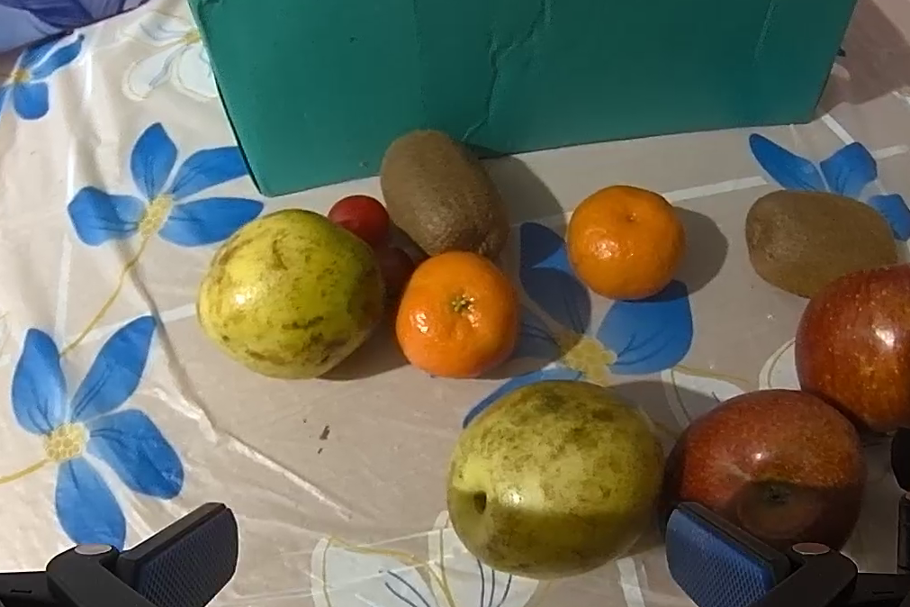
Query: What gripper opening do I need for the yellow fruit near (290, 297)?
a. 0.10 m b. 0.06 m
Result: b.
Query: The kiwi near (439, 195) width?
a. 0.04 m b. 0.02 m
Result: a.
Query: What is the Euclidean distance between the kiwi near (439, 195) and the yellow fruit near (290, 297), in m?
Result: 0.07 m
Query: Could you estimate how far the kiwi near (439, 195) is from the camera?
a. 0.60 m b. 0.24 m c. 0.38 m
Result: b.
